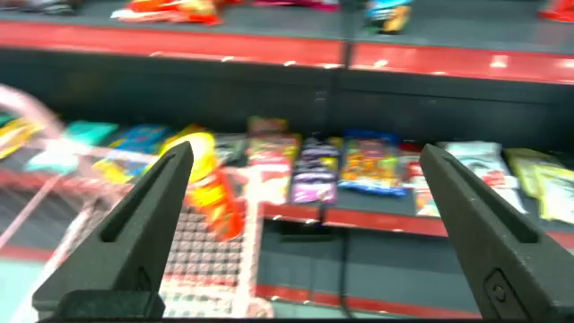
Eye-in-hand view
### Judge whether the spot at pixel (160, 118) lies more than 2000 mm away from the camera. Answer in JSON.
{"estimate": false}

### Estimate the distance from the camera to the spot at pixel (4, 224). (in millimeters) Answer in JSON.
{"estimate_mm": 1087}

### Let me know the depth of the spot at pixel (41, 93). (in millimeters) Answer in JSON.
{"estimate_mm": 967}

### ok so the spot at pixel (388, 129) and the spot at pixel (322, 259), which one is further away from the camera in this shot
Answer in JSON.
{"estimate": "spot at pixel (322, 259)"}

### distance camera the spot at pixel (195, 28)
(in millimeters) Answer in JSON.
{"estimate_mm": 493}

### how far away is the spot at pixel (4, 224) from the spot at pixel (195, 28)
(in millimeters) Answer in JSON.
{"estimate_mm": 1179}

